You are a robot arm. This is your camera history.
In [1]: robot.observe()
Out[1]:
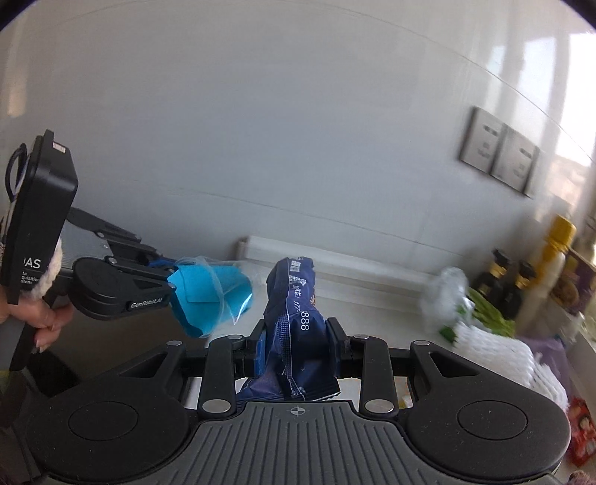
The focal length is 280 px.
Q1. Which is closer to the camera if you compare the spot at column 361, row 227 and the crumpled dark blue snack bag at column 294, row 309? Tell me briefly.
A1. The crumpled dark blue snack bag at column 294, row 309 is closer to the camera.

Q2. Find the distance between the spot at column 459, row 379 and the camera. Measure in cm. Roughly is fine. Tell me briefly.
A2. The spot at column 459, row 379 sits about 6 cm away.

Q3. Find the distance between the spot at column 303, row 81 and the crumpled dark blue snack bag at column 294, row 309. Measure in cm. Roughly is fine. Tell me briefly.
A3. 31 cm

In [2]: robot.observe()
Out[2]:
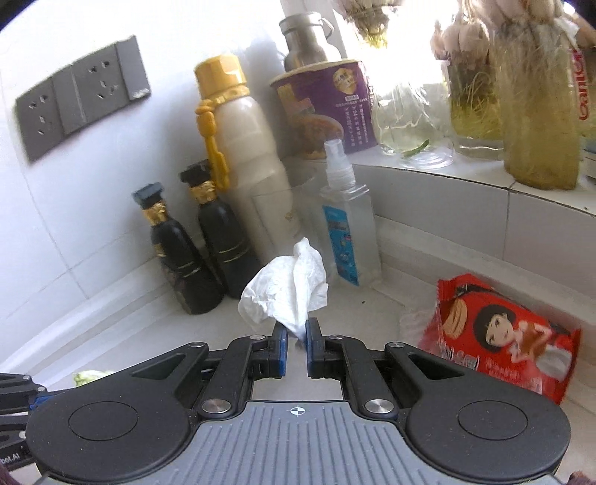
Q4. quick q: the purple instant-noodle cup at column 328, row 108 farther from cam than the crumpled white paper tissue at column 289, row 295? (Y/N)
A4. Y

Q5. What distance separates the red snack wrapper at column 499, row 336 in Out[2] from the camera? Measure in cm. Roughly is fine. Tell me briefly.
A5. Looks like 13 cm.

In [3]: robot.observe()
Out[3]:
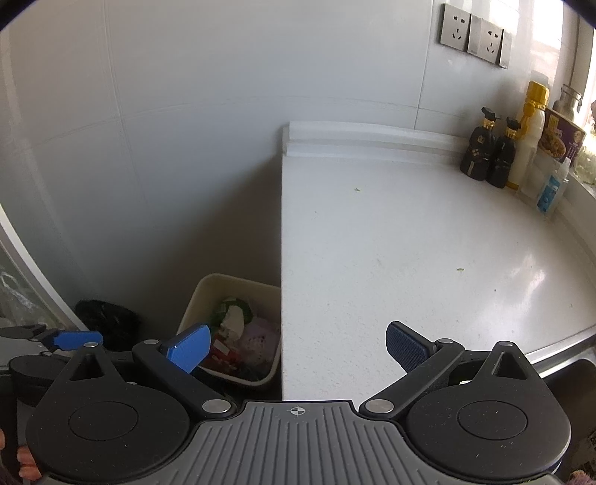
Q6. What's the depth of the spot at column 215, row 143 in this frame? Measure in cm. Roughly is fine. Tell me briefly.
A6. Its depth is about 47 cm.

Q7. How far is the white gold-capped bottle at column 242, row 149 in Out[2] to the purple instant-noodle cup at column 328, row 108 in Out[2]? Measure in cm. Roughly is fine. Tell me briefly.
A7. I'd say 10 cm.

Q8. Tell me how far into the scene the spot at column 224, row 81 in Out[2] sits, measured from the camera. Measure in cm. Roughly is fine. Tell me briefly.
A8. 22 cm or so.

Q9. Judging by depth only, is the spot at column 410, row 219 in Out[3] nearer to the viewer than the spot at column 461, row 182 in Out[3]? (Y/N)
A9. Y

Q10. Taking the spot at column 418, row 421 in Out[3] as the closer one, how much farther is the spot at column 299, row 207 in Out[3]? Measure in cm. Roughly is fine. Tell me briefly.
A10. Around 33 cm deeper.

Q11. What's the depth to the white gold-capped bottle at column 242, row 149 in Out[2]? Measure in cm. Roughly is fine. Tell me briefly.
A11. Somewhere near 25 cm.

